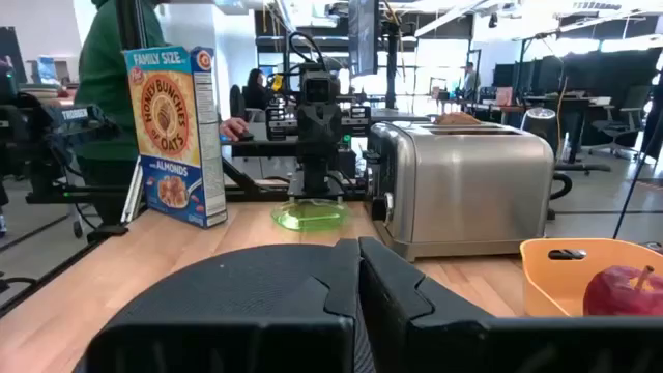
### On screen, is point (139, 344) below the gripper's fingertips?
Yes.

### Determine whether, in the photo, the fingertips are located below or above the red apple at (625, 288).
Above.

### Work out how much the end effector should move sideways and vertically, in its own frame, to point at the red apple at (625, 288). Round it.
Right 26 centimeters / down 13 centimeters.

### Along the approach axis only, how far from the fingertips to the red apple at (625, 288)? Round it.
Roughly 16 centimeters.

